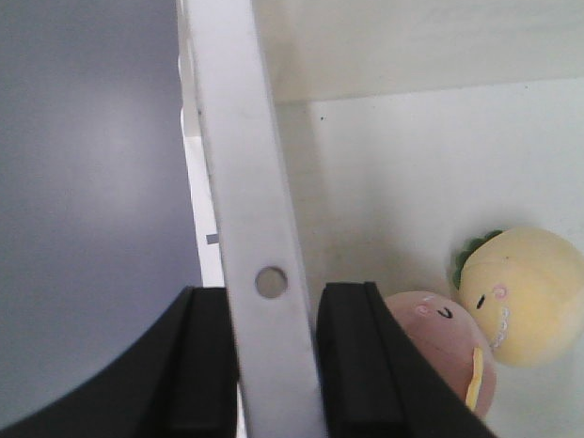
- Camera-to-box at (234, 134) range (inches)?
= 3.8
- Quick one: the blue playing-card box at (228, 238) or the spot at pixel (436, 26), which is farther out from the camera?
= Not in the image
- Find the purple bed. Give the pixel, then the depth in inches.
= Not in the image
